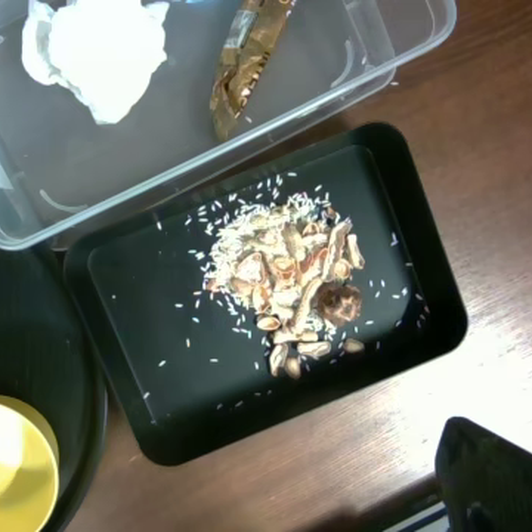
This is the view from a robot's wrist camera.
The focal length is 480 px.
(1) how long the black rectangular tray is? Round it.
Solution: 28 centimetres end to end.
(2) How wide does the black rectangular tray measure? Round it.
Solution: I'd estimate 19 centimetres.
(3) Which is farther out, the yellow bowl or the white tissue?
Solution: The yellow bowl lies farther out.
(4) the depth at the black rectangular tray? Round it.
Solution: About 40 centimetres from the camera.
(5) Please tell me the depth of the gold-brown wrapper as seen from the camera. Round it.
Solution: It's about 35 centimetres away.
